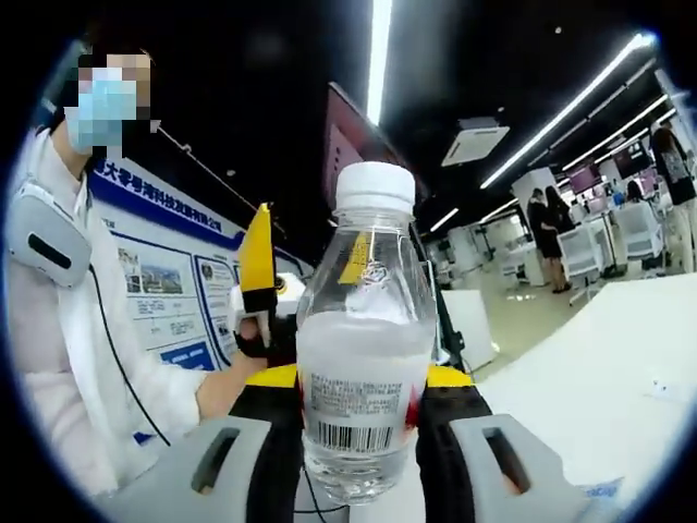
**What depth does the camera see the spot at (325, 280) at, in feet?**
~0.3 ft.

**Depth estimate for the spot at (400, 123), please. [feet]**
~7.8 ft.

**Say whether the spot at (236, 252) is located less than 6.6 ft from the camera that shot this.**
No.

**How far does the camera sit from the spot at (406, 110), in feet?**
~7.1 ft.

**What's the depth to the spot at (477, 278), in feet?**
~15.8 ft.

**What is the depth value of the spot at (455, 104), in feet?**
~6.9 ft.

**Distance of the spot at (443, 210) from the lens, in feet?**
~16.8 ft.

